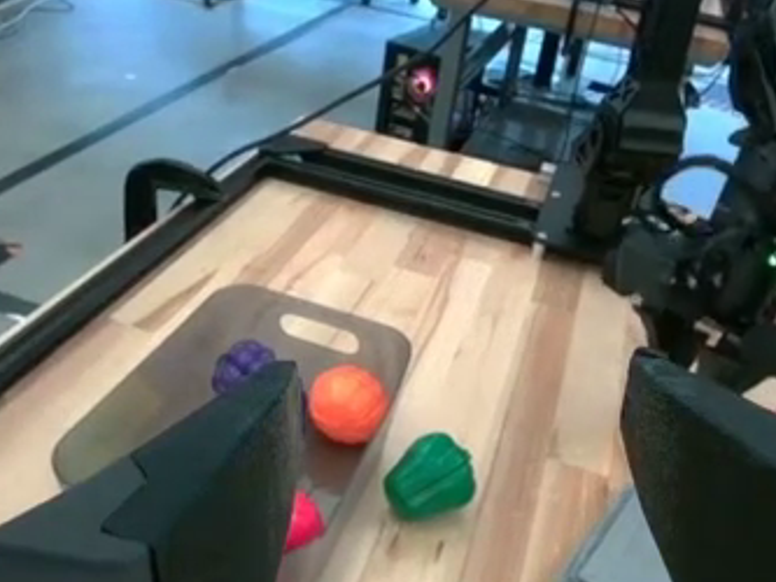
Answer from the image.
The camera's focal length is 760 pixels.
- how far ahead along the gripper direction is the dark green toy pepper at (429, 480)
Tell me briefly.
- Looks like 11.0 inches.
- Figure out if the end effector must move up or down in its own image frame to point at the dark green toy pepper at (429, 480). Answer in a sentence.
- Shift down.
